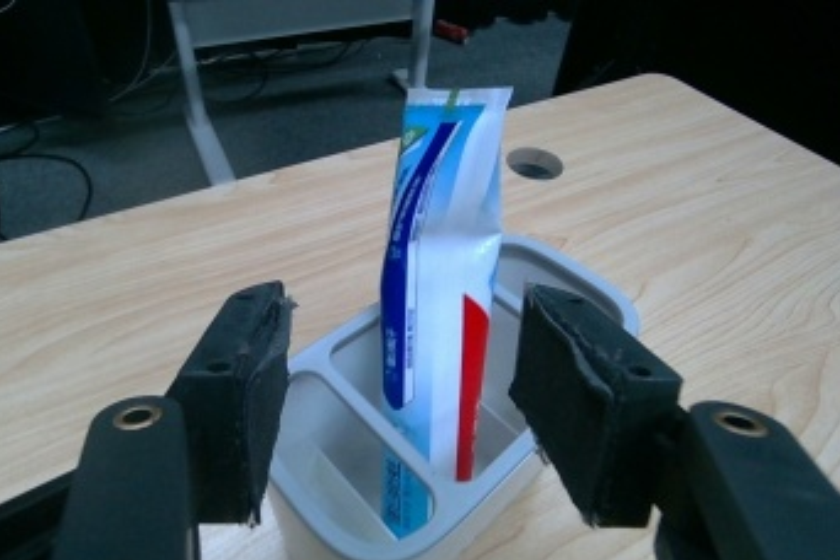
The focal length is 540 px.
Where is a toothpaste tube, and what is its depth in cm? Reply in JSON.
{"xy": [443, 239], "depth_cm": 18.6}
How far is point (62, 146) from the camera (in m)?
1.550
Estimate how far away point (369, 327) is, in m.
0.207
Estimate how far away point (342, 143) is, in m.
1.598
